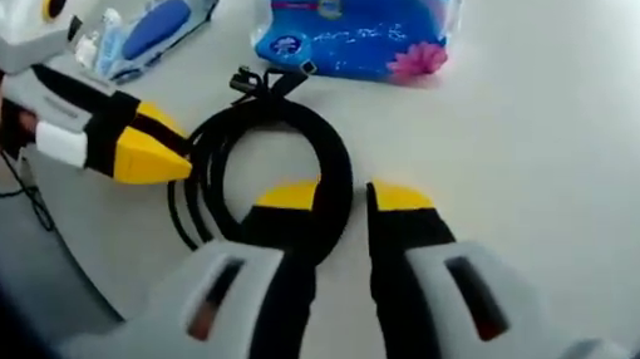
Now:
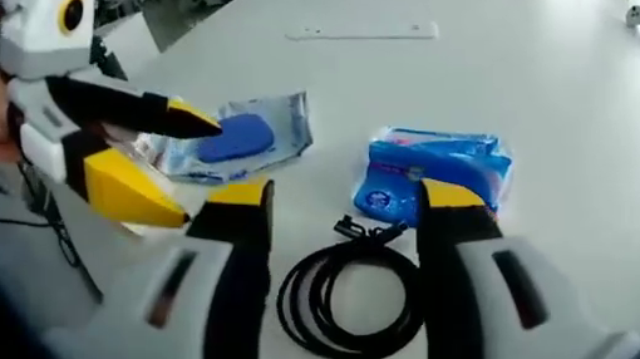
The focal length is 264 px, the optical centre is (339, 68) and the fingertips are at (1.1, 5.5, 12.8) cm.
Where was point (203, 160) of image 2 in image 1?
[128, 57]
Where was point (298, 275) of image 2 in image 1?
[191, 156]
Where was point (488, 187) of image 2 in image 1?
[430, 16]
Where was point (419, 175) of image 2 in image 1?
[334, 6]
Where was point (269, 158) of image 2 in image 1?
[181, 33]
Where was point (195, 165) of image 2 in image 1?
[120, 65]
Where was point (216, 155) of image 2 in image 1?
[138, 47]
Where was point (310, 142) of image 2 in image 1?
[217, 1]
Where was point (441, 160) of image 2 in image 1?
out of view
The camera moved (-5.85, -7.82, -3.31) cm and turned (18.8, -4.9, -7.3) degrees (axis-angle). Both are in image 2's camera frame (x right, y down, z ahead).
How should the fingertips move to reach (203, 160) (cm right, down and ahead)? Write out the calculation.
Same point in image 1: (128, 57)
Lens distortion: too large to triangulate
Estimated depth ≈ 28.6 cm
Right of the camera ≈ -17.1 cm
Down from the camera ≈ 11.6 cm
From the fingertips = (right, down, depth) - fingertips = (-17.1, 11.6, 28.6) - (1.1, 5.5, 12.8) = (-18.2, 6.1, 15.8) cm
Between the fingers? no
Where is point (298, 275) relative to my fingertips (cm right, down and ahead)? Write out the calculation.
Same point in image 1: (191, 156)
Lens distortion: too large to triangulate
Estimated depth ≈ 16.3 cm
Right of the camera ≈ -3.4 cm
Down from the camera ≈ 16.8 cm
From the fingertips = (right, down, depth) - fingertips = (-3.4, 16.8, 16.3) - (1.1, 5.5, 12.8) = (-4.5, 11.3, 3.5) cm
Between the fingers? no
